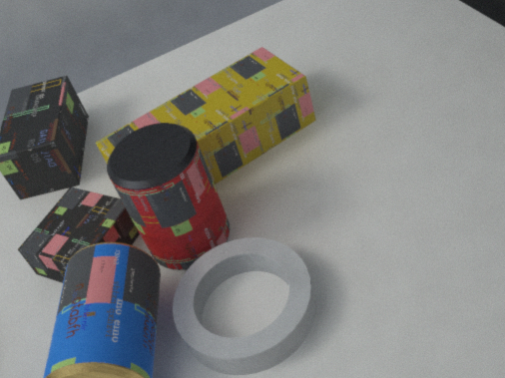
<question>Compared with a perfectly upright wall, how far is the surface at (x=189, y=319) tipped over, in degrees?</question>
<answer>Approx. 89°</answer>
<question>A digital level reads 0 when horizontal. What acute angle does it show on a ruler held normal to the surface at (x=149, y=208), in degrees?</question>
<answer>Approx. 0°</answer>
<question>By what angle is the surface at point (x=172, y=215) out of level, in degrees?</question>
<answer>Approx. 90°</answer>
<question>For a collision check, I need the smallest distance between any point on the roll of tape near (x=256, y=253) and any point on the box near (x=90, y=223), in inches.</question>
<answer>Approx. 3 inches</answer>
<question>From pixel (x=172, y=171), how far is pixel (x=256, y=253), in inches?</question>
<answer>Approx. 4 inches</answer>
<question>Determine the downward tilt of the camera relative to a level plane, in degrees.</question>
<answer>Approx. 44°</answer>
